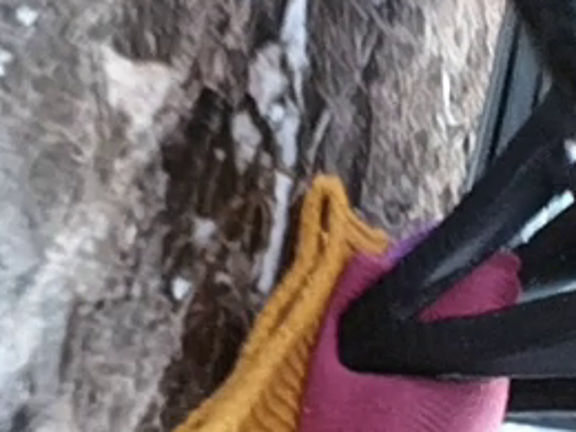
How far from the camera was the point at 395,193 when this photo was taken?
19.5 cm

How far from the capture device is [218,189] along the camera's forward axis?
140 mm

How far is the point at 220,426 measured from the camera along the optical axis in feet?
0.451

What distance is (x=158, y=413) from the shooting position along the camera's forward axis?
133 mm

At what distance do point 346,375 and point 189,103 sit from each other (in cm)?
6.3

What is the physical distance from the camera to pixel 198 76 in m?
0.134

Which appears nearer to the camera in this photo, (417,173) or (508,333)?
(508,333)

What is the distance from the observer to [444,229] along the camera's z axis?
6.10 inches

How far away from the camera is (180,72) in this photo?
0.428 feet

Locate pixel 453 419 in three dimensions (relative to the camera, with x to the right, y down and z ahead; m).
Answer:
(0.033, 0.040, 0.144)

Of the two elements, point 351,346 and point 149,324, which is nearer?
point 149,324

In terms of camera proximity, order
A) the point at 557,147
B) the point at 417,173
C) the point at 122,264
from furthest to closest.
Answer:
the point at 417,173 > the point at 557,147 > the point at 122,264

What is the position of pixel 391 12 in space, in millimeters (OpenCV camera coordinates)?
(27, -51, 187)

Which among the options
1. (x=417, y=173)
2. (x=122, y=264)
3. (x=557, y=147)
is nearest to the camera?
(x=122, y=264)

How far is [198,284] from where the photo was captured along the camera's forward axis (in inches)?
5.45

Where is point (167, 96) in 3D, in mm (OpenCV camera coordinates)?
(-21, -20, 128)

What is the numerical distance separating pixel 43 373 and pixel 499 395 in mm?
89

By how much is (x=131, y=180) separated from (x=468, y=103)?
136 mm

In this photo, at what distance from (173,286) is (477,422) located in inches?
2.58

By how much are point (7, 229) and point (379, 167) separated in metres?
0.105

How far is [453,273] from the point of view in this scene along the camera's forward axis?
15.4cm

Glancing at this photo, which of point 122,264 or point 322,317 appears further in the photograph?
point 322,317

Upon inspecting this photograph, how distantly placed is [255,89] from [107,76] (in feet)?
0.123
